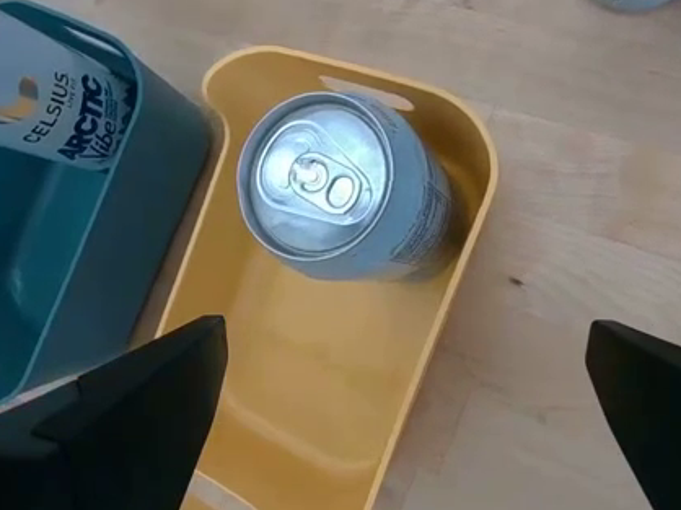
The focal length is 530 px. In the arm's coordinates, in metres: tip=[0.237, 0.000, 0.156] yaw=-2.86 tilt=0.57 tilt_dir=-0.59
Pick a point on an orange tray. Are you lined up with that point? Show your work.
Orange tray: at (447, 298)
Where the gripper would land: (507, 300)
Gap right in the image ≈ -0.012 m
Gap up in the image ≈ 0.004 m
Image right, in the arm's axes = (cos(yaw), sin(yaw)) = (cos(-2.86), sin(-2.86)) = (-0.961, -0.278)
Image up, in the arm's axes = (-sin(yaw), cos(yaw)) = (0.278, -0.961)
Move = gap right × image right + gap up × image up = -0.012 × (-0.961, -0.278) + 0.004 × (0.278, -0.961) = (0.013, -0.001) m
Goal = tip + move = (0.237, 0.000) + (0.013, -0.001) = (0.250, -0.001) m
Length of the move = √(0.013² + (-0.001)²) = 0.013 m
Lined up (within 0.02 m)? 0.013 < 0.02, so yes
